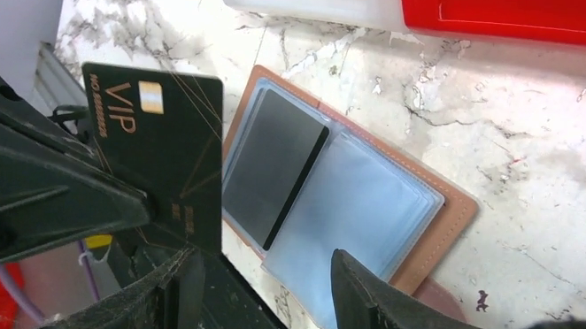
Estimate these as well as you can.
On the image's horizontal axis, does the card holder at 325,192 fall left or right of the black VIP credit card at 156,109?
right
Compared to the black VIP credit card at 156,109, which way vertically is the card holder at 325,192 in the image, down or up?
down
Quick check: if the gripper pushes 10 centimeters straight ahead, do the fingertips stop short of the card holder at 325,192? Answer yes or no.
no
